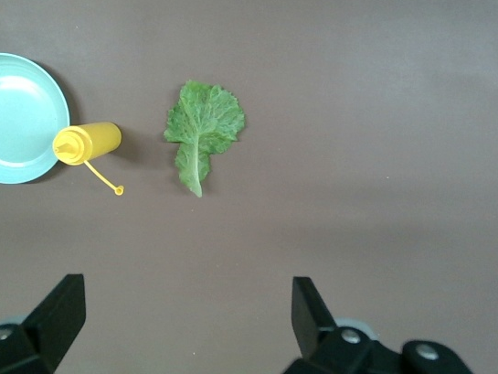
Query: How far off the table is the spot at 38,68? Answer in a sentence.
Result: Its height is 2.6 cm.
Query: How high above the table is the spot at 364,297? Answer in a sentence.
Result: Its height is 0.0 cm.
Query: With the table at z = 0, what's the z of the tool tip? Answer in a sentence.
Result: The drop is 40.5 cm.
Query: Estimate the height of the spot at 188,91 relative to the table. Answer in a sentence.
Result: Its height is 2.1 cm.
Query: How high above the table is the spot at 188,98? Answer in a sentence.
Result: It's 2.4 cm up.
